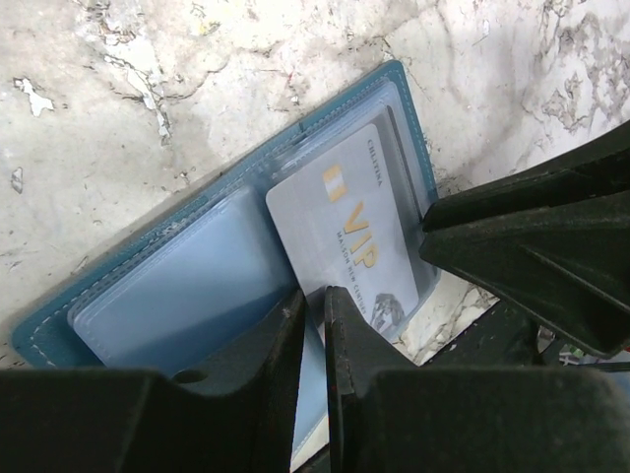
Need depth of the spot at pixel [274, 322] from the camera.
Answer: The spot at pixel [274, 322] sits about 4.1in away.
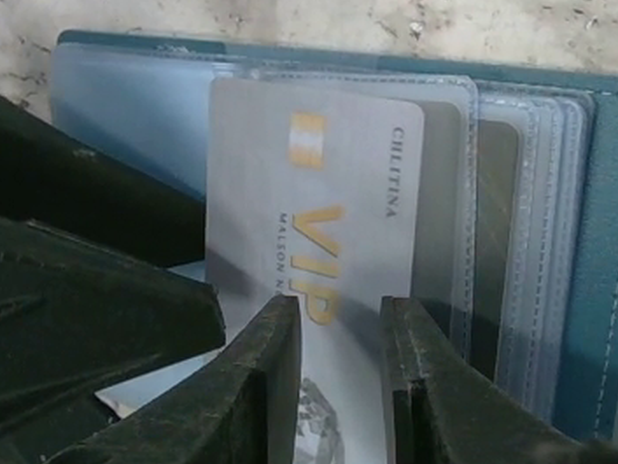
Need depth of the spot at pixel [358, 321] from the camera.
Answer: The spot at pixel [358, 321] sits about 6.3in away.
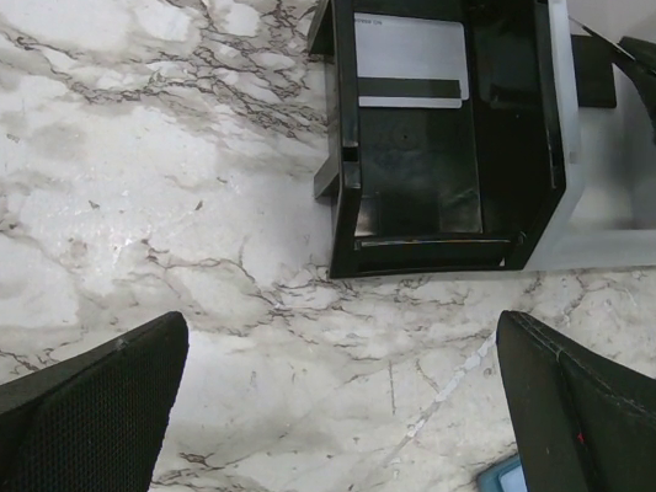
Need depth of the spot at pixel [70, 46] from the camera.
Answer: The spot at pixel [70, 46] sits about 12.2in away.
